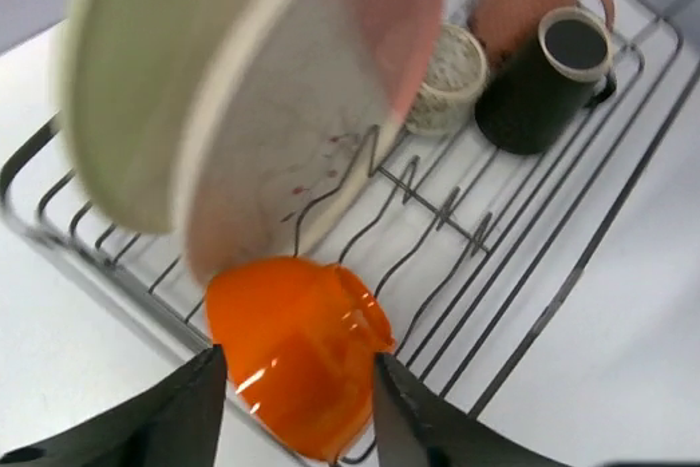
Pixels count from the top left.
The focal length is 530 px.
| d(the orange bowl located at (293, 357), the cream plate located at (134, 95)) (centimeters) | 13.7 |
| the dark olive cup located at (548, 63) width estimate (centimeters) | 5.7 |
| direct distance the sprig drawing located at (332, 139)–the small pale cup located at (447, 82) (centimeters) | 11.0 |
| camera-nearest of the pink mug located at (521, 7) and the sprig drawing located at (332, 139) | sprig drawing |
